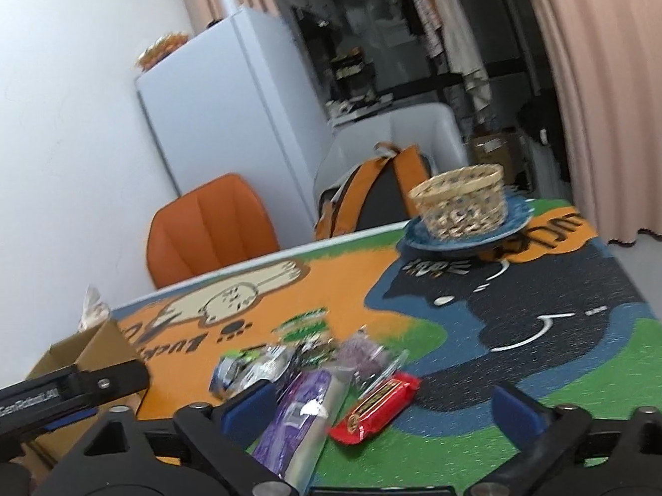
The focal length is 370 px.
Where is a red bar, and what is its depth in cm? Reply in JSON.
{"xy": [376, 408], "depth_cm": 23.8}
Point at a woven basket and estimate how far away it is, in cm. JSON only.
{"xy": [463, 200], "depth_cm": 37.2}
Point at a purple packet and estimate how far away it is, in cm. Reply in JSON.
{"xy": [297, 424], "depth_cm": 23.0}
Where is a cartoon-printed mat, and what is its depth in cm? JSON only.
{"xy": [595, 365], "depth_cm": 22.2}
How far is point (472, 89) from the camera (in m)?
2.203
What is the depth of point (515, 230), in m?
0.369
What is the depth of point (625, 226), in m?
1.450
